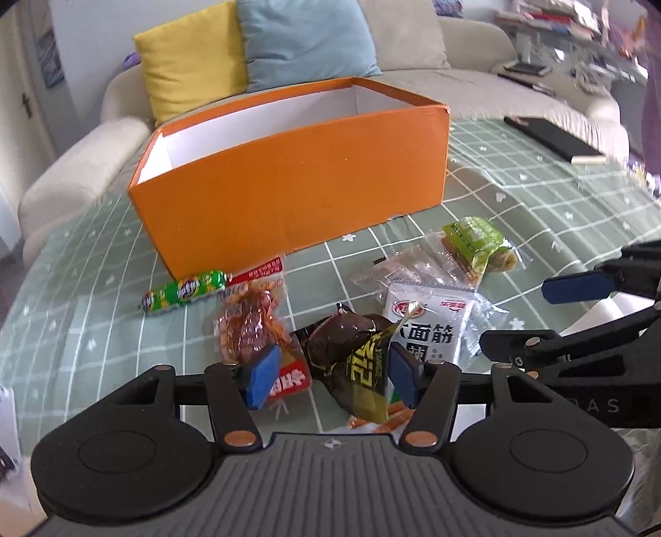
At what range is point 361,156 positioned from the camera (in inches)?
9.80

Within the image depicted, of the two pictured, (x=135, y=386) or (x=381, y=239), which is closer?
(x=135, y=386)

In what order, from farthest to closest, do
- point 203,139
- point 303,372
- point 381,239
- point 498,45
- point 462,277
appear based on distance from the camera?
point 498,45
point 203,139
point 381,239
point 462,277
point 303,372

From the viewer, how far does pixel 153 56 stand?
28.81 inches

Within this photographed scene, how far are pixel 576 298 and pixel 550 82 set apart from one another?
1.257 m

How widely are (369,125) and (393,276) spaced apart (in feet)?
0.413

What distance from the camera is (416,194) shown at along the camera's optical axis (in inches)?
11.89

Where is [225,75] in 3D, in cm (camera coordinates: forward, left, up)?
(84.4, 36.4, 68.5)

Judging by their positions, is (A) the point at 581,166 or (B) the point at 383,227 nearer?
(B) the point at 383,227

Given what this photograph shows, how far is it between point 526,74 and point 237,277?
141.1 centimetres

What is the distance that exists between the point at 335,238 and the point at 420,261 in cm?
9.4

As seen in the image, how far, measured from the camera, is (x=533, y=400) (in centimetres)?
7.2

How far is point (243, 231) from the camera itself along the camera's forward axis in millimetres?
254

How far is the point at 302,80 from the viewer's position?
83.7cm

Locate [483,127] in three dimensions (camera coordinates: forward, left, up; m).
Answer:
(0.502, -0.295, 0.290)

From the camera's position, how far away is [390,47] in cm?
88.0

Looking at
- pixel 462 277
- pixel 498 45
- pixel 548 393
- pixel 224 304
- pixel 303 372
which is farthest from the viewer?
pixel 498 45

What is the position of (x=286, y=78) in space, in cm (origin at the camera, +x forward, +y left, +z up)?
(83.0, 14.5, 63.0)

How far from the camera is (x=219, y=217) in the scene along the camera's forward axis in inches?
9.32

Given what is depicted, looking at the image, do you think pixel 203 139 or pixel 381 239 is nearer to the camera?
pixel 381 239

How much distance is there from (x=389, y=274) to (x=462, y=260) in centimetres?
5.9

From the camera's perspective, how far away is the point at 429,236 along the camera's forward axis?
0.252m

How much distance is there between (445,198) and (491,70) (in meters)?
1.287
